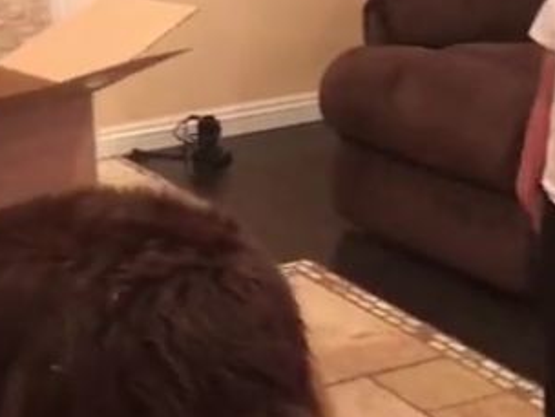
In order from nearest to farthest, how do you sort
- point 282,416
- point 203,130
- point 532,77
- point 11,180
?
point 282,416
point 11,180
point 532,77
point 203,130

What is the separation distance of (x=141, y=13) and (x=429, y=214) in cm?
118

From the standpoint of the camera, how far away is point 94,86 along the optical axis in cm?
220

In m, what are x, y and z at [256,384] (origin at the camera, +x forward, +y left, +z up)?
(1.77, 0.03, -0.21)

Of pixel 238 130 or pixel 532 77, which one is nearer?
pixel 532 77

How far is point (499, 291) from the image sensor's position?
323 centimetres

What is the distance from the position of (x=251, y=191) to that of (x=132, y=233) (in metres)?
2.14

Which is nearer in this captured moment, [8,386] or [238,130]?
[8,386]

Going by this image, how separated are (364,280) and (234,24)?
1.42 m

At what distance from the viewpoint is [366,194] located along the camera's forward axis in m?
3.48

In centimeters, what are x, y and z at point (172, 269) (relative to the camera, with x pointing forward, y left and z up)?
(180, 13, -8)

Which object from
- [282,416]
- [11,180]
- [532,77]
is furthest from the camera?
[532,77]

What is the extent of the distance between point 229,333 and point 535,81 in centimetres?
147

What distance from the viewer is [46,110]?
2267 millimetres

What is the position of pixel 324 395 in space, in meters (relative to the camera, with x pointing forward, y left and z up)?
(1.91, -0.06, -0.24)

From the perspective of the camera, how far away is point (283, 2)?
4580 mm

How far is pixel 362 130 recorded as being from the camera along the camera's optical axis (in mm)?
3386

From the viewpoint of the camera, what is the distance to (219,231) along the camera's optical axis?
1.88 meters

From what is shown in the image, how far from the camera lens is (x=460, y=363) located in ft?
9.47

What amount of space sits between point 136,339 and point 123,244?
14cm

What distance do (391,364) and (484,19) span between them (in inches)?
42.9

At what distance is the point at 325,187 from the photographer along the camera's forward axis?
400 centimetres

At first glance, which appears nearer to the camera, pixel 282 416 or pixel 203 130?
pixel 282 416
